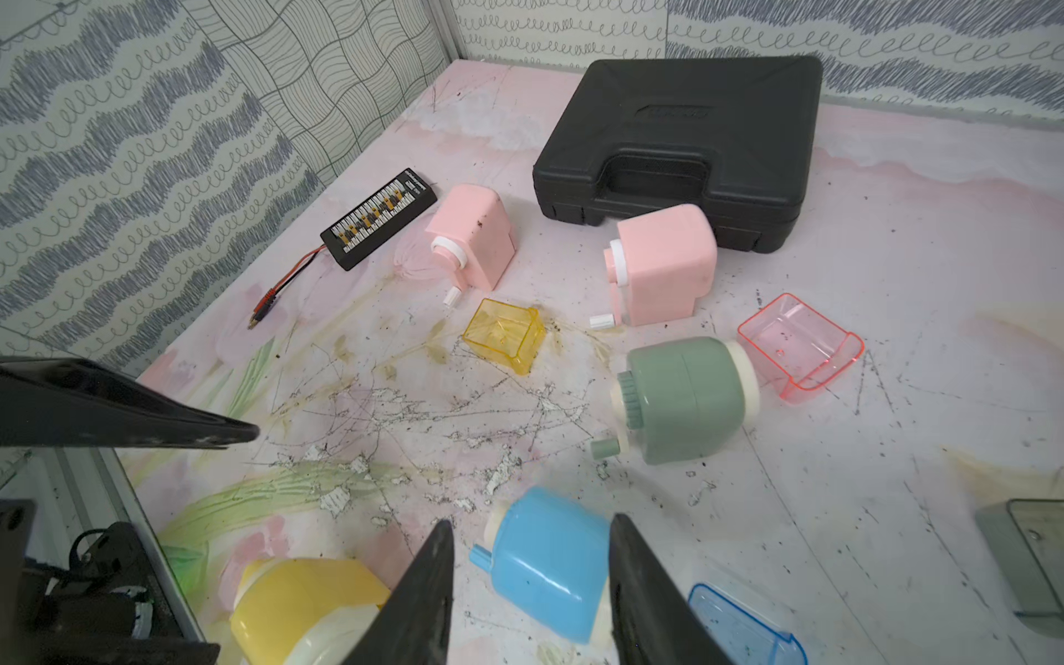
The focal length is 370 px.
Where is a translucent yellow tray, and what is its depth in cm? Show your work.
Location: (504, 333)
Opposite edges: (473, 316), (538, 346)
Span in the image = √((538 − 473)² + (346 − 316)²) = 72 px
Real span ≈ 6.4 cm
Depth = focal length × real span ÷ span in the image = 370 × 6.4 ÷ 72 = 32.9 cm
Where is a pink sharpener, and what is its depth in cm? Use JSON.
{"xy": [467, 231], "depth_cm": 32.7}
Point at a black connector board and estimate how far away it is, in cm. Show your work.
Location: (360, 231)
Opposite edges: (332, 253), (426, 183)
Span in the image = √((426 − 332)² + (253 − 183)²) = 117 px
Real span ≈ 14.1 cm
Depth = focal length × real span ÷ span in the image = 370 × 14.1 ÷ 117 = 44.6 cm
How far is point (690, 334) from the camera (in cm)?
31.3
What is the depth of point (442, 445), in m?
0.320
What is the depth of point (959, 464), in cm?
23.0
